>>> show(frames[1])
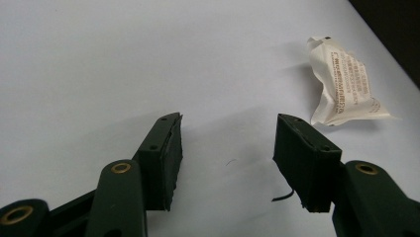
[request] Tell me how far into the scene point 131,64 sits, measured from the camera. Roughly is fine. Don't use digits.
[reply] twelve centimetres
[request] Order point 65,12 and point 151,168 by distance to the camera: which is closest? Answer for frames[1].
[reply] point 151,168
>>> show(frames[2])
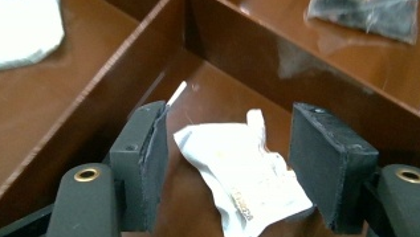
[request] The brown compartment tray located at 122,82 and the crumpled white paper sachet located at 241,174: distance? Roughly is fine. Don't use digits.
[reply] six centimetres
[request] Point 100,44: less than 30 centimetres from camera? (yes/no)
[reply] yes
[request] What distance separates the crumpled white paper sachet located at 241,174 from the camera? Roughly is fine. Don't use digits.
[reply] twelve centimetres
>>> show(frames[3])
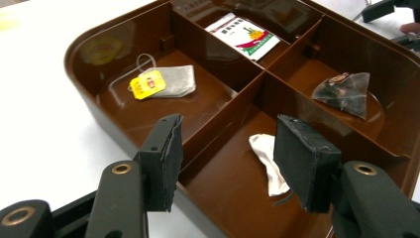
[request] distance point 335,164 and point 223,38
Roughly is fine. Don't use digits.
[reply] twenty-three centimetres
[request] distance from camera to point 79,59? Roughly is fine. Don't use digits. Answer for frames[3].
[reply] seventeen centimetres
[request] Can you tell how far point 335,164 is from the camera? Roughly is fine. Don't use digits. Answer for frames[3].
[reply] seven centimetres
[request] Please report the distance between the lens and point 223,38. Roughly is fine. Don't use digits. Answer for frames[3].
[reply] twenty-seven centimetres
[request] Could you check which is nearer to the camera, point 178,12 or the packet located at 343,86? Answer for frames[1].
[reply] the packet located at 343,86
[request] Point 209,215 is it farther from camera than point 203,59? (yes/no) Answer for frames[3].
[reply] no
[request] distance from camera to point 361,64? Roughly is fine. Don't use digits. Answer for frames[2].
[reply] fifteen centimetres
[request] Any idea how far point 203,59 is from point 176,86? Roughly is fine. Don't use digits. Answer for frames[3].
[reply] five centimetres
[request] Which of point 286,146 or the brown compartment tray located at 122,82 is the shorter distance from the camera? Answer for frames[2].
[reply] the brown compartment tray located at 122,82
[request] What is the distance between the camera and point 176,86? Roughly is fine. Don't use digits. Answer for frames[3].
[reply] twenty-two centimetres
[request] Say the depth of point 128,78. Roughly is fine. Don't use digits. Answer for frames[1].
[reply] twelve centimetres
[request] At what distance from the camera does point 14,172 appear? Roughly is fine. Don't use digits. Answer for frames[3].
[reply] seventeen centimetres
